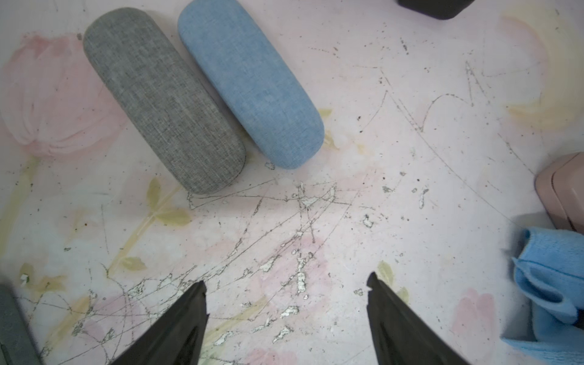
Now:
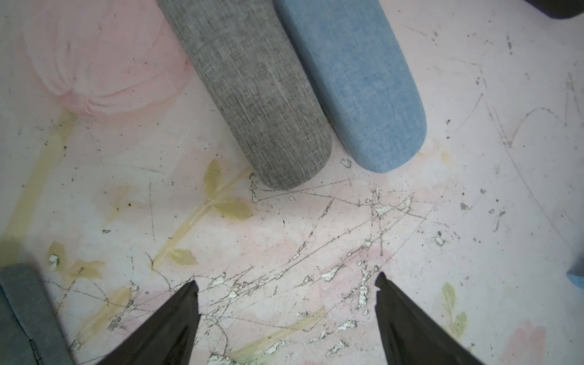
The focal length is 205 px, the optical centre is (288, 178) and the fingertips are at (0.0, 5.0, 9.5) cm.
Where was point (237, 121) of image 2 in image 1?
[156, 143]
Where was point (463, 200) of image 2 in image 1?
[385, 184]
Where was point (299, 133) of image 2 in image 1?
[209, 145]
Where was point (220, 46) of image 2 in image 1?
[137, 89]
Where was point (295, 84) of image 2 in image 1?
[201, 108]
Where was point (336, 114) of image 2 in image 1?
[243, 127]
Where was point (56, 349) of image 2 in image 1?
[25, 354]
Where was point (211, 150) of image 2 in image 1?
[151, 170]
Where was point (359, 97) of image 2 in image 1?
[255, 110]
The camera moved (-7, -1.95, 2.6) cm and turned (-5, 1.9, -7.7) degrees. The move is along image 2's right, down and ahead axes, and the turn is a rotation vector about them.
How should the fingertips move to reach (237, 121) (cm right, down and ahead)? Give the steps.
In image 1: (156, 143)
Lens distortion: small
With the camera's turn undone = (156, 143) rotated by (5, -1.9, 7.7) degrees = (150, 104)
Disparity in x = 150 − 237 = -87 px
Pixels from centre = 150 − 288 = -138 px
Depth = (focal length × move right − pixels from centre × move ahead) / disparity = (205 × (-7) − (-138) × 2.6) / (-87) = (-1435 − (-358.8)) / (-87) = -1076.2 / (-87) = 12.4 cm
Right of the camera ≈ -3.1 cm
Down from the camera ≈ -3.2 cm
From the fingertips = (right, down, depth) − fingertips = (-3.1, -3.2, 12.4) − (0.0, 5.0, 9.5) = (-3.1, -8.2, 2.9) cm
If I closed now, would that point be between the fingertips? no
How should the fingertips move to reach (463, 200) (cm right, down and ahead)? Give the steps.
In image 1: (385, 184)
Lens distortion: small
With the camera's turn undone = (385, 184) rotated by (5, -1.9, 7.7) degrees = (376, 178)
Disparity in x = 376 − 463 = -87 px
Pixels from centre = 376 − 288 = 88 px
Depth = (focal length × move right − pixels from centre × move ahead) / disparity = (205 × (-7) − 88 × 2.6) / (-87) = (-1435 − 228.8) / (-87) = -1663.8 / (-87) = 19.1 cm
Right of the camera = (x − centre x) × depth / focal length = (463 − 288) × 19.1 / 205 = 16.3 cm
Down from the camera = (y − centre y) × depth / focal length = (200 − 178) × 19.1 / 205 = 2.0 cm
From the fingertips = (right, down, depth) − fingertips = (16.3, 2.0, 19.1) − (0.0, 5.0, 9.5) = (16.3, -3.0, 9.6) cm
If I closed now, would that point be between the fingertips? no
